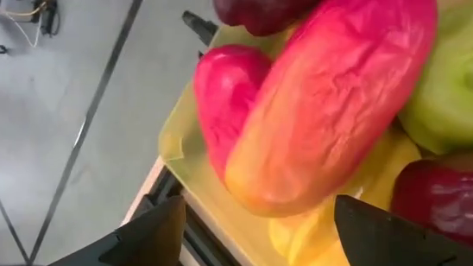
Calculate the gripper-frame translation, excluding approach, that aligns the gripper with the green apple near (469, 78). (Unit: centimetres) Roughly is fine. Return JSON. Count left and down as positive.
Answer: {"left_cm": -8, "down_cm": -5}
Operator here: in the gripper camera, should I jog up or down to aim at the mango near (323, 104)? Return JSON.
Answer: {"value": "up"}
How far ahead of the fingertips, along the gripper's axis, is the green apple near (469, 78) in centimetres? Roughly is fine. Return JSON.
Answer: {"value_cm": 2}
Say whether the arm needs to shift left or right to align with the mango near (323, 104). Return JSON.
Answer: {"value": "right"}
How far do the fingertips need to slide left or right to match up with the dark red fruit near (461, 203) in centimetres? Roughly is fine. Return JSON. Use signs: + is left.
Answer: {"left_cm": -7}
